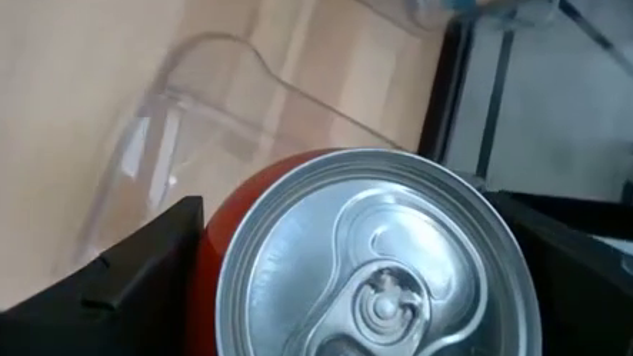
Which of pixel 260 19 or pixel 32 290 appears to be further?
pixel 260 19

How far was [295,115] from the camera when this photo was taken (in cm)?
34.6

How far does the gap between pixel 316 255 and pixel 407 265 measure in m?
0.016

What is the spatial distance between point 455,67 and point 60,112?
12.78 inches

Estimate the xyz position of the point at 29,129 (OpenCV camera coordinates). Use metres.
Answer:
(-0.159, -0.027, 0.249)

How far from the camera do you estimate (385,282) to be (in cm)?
8.1

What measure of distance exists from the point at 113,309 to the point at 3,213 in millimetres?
233

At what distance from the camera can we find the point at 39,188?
254mm

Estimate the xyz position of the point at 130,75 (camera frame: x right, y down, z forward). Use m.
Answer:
(-0.114, -0.063, 0.277)

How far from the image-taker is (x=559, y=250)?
82 millimetres

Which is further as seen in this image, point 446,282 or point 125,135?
point 125,135

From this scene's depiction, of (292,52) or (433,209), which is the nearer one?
(433,209)

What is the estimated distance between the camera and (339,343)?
78mm

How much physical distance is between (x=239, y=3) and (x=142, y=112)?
0.337 feet

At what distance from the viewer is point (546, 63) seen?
79.68 inches

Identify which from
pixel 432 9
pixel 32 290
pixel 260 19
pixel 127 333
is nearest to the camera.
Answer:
pixel 127 333

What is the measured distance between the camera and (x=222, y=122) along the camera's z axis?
31.4 cm

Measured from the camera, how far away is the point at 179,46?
293mm

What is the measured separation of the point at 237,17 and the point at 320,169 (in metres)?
0.261

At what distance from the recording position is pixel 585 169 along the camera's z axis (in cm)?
229.3

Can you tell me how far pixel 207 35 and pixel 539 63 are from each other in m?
2.020

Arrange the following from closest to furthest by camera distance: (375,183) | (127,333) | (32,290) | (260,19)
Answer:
(127,333)
(375,183)
(32,290)
(260,19)

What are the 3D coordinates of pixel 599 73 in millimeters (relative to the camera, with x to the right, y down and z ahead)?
(1395, -517, 2303)
